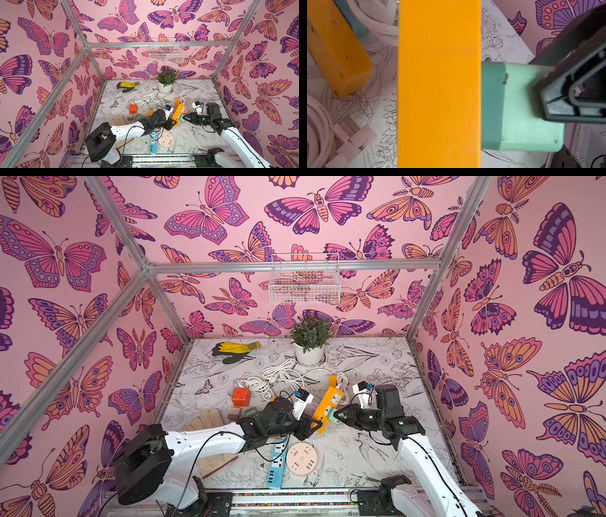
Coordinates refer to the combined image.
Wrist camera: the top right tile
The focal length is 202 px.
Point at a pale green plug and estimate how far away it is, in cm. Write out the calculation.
Position in the image: (513, 107)
Endpoints: (522, 150), (523, 64)
Apparent size = sqrt((523 - 522)^2 + (150 - 64)^2) = 86 px
Physical size: about 3.7 cm
Distance from the camera = focal length * physical size / apparent size = 202 * 3.7 / 86 = 8.7 cm
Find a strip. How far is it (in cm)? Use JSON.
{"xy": [438, 79], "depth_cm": 6.9}
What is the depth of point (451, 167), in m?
0.069
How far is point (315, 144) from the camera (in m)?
0.189
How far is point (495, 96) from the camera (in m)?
0.089
